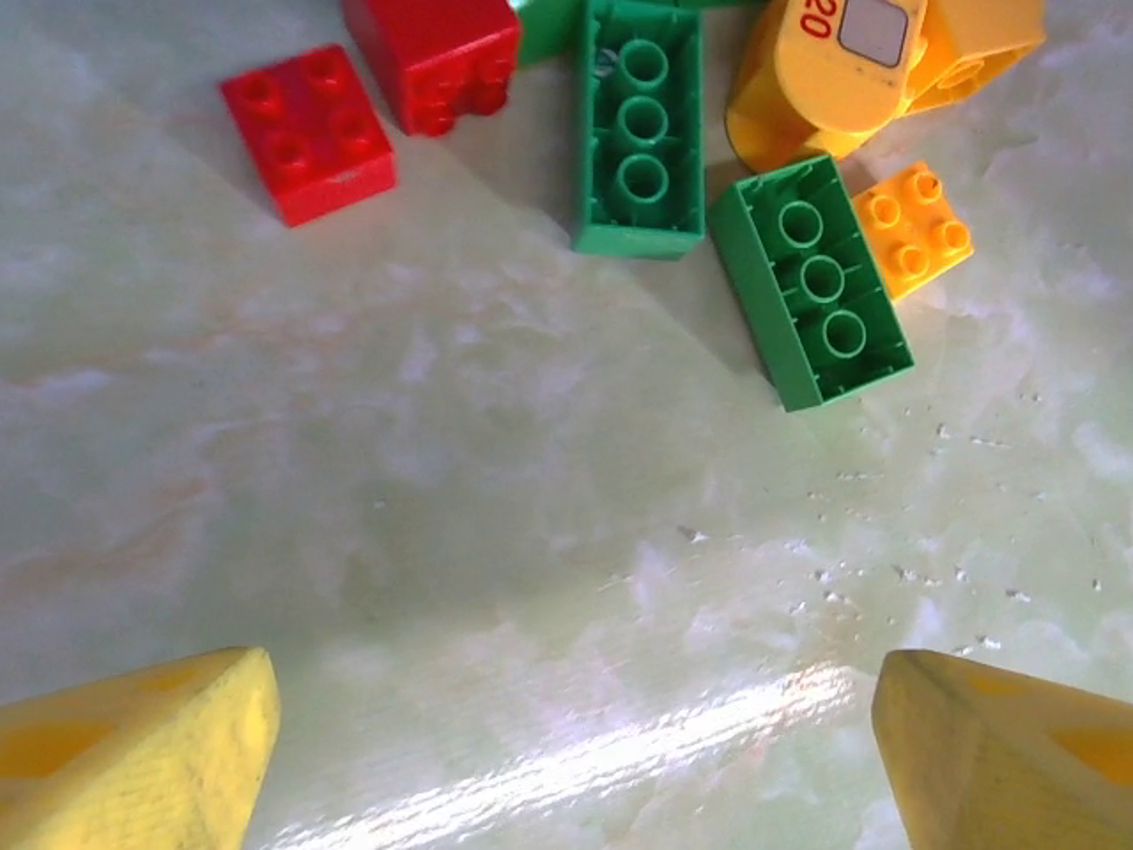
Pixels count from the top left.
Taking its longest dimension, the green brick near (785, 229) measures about 64 millimetres.
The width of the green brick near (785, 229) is 36 millimetres.
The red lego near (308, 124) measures 31 millimetres across.
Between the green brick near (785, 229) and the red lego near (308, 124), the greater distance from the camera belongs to the green brick.
